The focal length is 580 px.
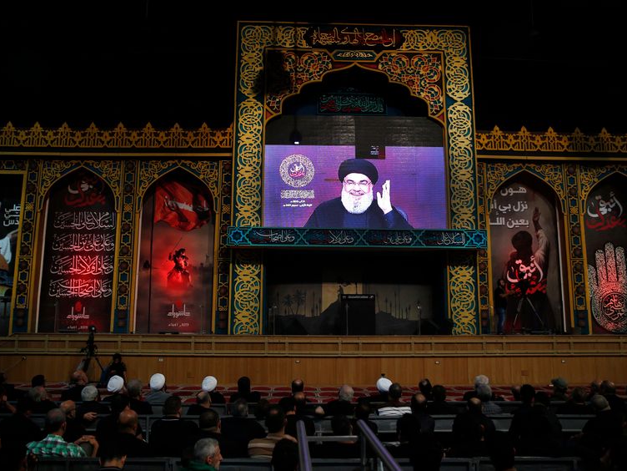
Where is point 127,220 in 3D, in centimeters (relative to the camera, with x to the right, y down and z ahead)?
(-416, -34, 1295)

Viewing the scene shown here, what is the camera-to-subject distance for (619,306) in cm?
1345

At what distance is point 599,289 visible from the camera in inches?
532

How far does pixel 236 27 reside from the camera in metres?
13.6

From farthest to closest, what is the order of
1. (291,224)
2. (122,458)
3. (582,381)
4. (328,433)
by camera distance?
(291,224)
(582,381)
(328,433)
(122,458)

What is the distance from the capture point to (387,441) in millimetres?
4728

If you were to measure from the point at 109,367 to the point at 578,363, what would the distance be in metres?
7.77

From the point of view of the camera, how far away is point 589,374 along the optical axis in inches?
399

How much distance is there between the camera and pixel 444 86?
43.5 feet

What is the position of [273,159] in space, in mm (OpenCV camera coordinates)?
(-870, -1657, 12813)

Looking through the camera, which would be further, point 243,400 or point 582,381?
point 582,381

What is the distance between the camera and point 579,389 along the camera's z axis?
5792 mm

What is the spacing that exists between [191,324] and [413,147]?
20.9ft

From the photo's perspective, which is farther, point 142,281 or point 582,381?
point 142,281

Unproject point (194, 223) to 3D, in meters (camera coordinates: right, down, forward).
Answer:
(-2.77, -0.28, 13.58)

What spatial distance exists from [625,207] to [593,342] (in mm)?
5080

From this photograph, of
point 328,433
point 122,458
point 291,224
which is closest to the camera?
point 122,458

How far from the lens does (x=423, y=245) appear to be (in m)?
12.3

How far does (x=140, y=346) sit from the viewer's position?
9842 millimetres

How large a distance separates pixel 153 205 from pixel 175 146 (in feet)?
4.84

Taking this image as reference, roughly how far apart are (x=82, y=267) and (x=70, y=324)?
1277 millimetres

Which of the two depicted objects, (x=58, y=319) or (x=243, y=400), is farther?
(x=58, y=319)

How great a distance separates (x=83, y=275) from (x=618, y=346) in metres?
10.9
